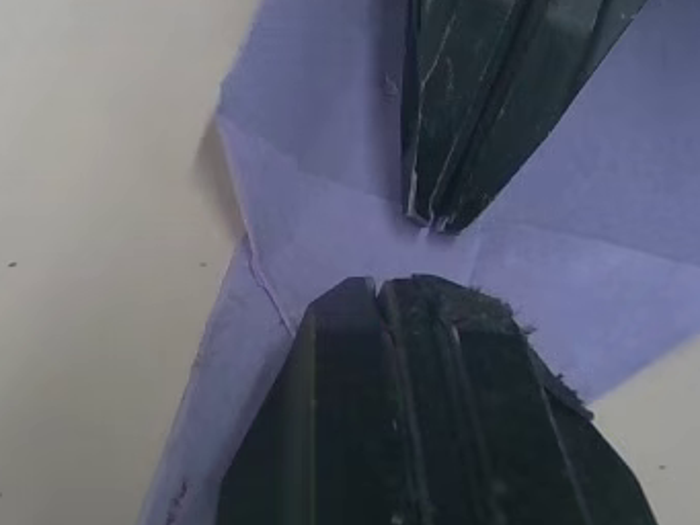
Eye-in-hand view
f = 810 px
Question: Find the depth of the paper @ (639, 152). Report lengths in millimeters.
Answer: 119 mm from the camera.

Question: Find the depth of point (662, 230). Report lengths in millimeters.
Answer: 114 mm from the camera.

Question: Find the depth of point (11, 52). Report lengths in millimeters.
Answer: 108 mm from the camera.

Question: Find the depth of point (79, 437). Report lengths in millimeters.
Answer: 90 mm from the camera.

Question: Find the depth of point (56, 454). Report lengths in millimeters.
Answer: 89 mm from the camera.

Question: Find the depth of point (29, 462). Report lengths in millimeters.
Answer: 88 mm from the camera.

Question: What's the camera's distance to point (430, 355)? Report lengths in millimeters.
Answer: I'd say 72 mm.

